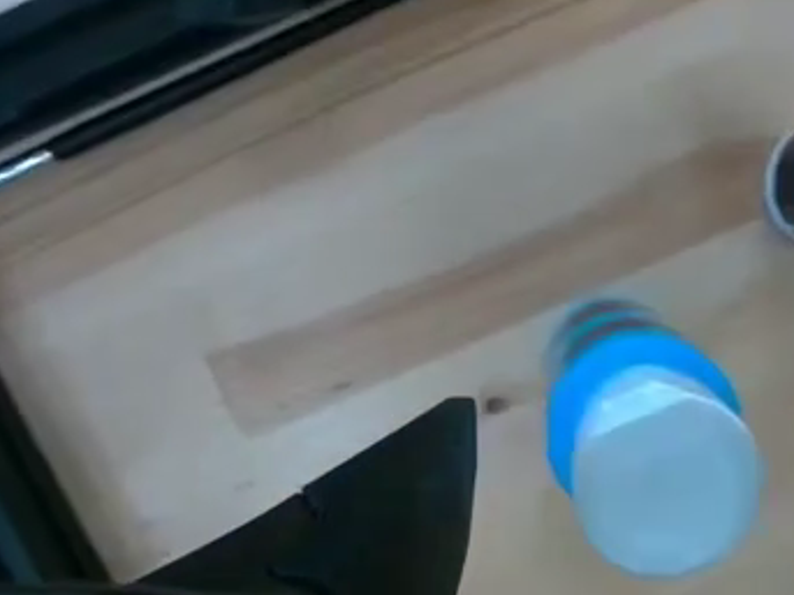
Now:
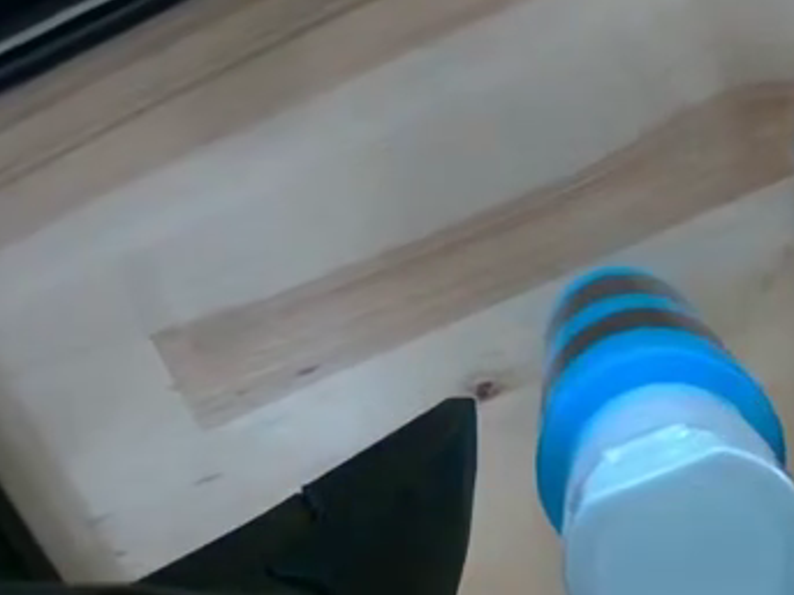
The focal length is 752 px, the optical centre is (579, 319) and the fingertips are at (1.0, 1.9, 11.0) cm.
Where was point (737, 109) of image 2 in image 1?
[708, 164]
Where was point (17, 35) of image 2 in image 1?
[110, 102]
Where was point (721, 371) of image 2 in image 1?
[695, 362]
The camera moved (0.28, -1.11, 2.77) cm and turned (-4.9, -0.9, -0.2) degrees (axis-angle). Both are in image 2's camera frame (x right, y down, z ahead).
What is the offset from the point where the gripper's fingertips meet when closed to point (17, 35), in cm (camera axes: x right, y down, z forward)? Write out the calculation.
In image 1: (110, 102)
Lens distortion: small
Without the rotation = (110, 102) rotated by (4.9, 0.9, 0.2) degrees = (114, 31)
Shift in x = 114 - 17 = 97 px
Pixels from centre = 114 - 579 = -465 px
Depth = (focal length * move right - pixels from centre * move ahead) / shift = (752 * 0.28 - (-465) * 2.77) / 97 = (210.56 - (-1288.05)) / 97 = 1498.61 / 97 = 15.4 cm
Right of the camera ≈ -11.7 cm
Down from the camera ≈ -5.9 cm
Offset = (right, down, depth) - fingertips = (-11.7, -5.9, 15.4) - (1.0, 1.9, 11.0) = (-12.7, -7.8, 4.4) cm
Is that point where the fingertips would close? no
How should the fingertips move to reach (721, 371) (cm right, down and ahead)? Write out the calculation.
In image 1: (695, 362)
Lens distortion: small
Without the rotation = (695, 362) rotated by (4.9, 0.9, 0.2) degrees = (707, 298)
Shift in y = 298 - 371 = -73 px
Pixels from centre = 298 - 319 = -21 px
Depth = (focal length * move down - pixels from centre * move ahead) / shift = (752 * (-1.11) - (-21) * 2.77) / (-73) = (-834.72 - (-58.17)) / (-73) = -776.55 / (-73) = 10.6 cm
Right of the camera = (x - centre x) * depth / focal length = (721 - 579) * 10.6 / 752 = 2.0 cm
Down from the camera = (y - centre y) * depth / focal length = (371 - 319) * 10.6 / 752 = 0.7 cm
Offset = (right, down, depth) - fingertips = (2.0, 0.7, 10.6) - (1.0, 1.9, 11.0) = (1.0, -1.2, -0.4) cm
Is that point where the fingertips would close? maybe
